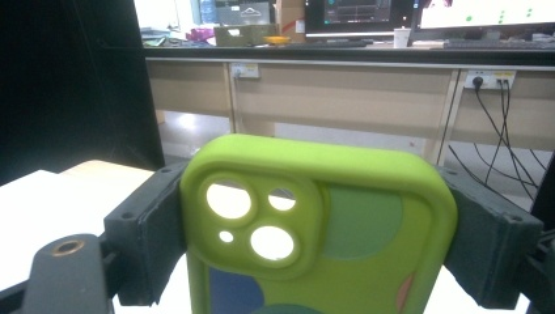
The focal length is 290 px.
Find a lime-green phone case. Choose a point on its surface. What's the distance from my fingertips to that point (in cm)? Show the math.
Where the fingertips would meet: pixel (299, 174), depth ~ 11.2 cm
Lime-green phone case: pixel (321, 221), depth ~ 7.9 cm
Ahead = object depth - fingertip depth = 7.9 - 11.2 = -3.3 cm
Right of the fingertips ~ 0.3 cm
Down from the fingertips ~ 1.1 cm
Total distance = sqrt(ahead**2 + right**2 + down**2) = sqrt((-3.3)**2 + 0.3**2 + 1.1**2) = 3.5 cm
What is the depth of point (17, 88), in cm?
111.7
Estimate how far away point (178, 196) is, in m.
0.083
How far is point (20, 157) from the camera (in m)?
1.152
